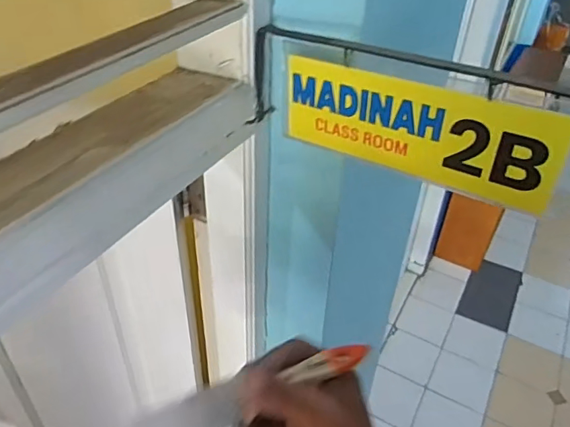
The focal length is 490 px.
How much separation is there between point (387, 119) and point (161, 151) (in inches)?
8.88

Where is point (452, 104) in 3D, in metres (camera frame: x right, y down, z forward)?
(0.153, -0.100, 0.457)

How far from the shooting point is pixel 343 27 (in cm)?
52.3

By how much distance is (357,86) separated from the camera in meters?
0.502

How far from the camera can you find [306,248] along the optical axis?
73.0cm

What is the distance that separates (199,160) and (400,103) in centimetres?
21.1

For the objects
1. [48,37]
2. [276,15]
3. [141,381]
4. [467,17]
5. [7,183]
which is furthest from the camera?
[467,17]

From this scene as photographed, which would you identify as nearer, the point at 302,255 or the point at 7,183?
the point at 7,183

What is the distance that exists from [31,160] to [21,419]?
105.7cm

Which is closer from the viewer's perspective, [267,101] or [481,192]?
[481,192]

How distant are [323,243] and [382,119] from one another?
246 millimetres

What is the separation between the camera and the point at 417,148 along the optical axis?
501 millimetres

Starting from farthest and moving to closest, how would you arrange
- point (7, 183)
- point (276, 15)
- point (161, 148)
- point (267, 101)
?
point (267, 101) > point (276, 15) > point (161, 148) > point (7, 183)

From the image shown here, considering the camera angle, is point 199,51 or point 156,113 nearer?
point 156,113

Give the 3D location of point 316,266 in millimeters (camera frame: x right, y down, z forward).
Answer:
(46, 79, 740)

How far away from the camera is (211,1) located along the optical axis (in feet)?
1.643

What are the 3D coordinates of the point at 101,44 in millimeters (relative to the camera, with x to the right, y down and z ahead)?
(-154, -142, 405)

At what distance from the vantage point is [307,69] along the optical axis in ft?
1.726

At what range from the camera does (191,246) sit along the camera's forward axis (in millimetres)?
774

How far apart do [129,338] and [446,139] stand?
27.33 inches

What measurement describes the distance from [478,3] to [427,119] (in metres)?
2.350

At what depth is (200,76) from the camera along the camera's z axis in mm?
561

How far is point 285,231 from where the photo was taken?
2.389 feet
